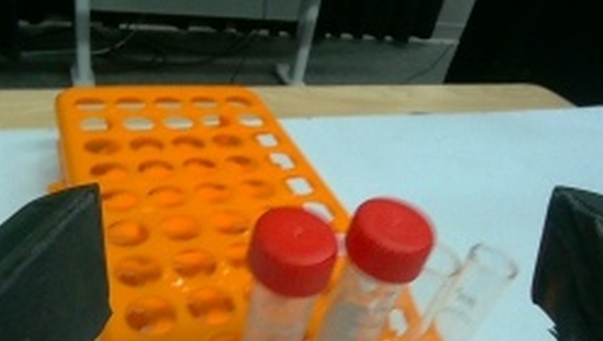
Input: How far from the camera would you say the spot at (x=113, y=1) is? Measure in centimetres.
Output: Somewhere near 159 cm.
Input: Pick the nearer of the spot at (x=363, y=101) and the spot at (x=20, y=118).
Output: The closer one is the spot at (x=20, y=118).
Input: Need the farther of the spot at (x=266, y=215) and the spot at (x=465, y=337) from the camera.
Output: It would be the spot at (x=465, y=337).
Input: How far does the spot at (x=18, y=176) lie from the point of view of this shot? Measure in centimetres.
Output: The spot at (x=18, y=176) sits about 30 cm away.
